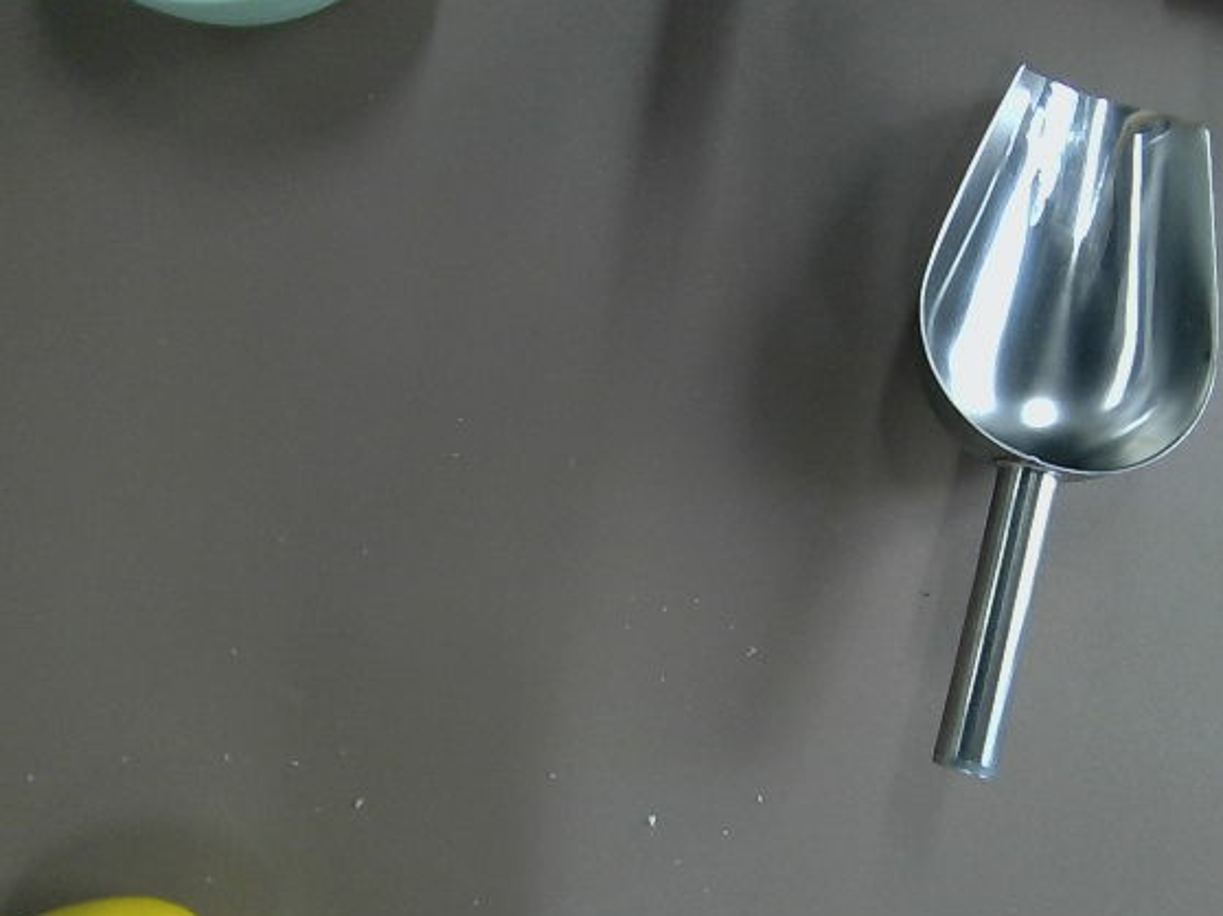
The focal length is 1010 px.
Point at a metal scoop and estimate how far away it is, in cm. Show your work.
Position in the image: (1068, 294)
Opposite edges: (950, 422), (1193, 422)
Apparent size = 1193 − 950 = 243 px
True size ≈ 7.7 cm
Depth = focal length × true size / apparent size = 1010 × 7.7 / 243 = 32.0 cm
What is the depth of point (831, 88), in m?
0.357
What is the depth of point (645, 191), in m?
0.351
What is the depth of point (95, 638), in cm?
33.3
